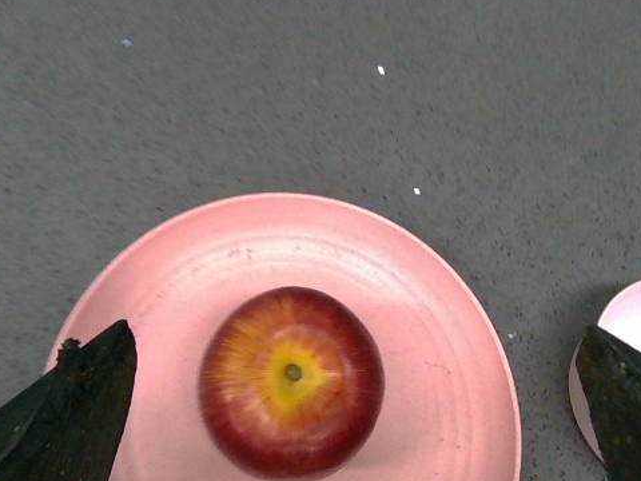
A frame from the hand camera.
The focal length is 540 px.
How far does the camera sit from the surface at x=301, y=380 in metres?
=> Around 0.205 metres
What's the length of the vector from the surface at x=196, y=62 to the surface at x=444, y=92 in metres?
=> Around 0.183 metres
Looking at this photo, what's the depth of the surface at x=327, y=428 in metres?
=> Around 0.201 metres
Can you tell how far the surface at x=62, y=214 is from the camera in metres?
=> Around 0.309 metres
How far is the surface at x=196, y=62 from me, looking through this camera in metres?
=> Around 0.382 metres
